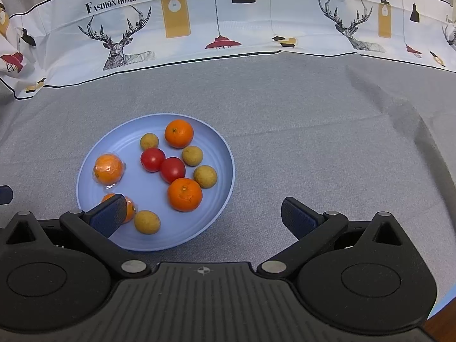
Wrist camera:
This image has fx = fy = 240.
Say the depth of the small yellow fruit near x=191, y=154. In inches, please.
11.6 in
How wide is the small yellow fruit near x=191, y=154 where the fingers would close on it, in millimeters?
27 mm
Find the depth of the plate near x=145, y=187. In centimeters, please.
29.1 cm
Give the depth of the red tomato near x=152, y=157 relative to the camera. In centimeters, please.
29.4 cm
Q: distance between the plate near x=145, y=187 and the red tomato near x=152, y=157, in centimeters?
3.9 cm
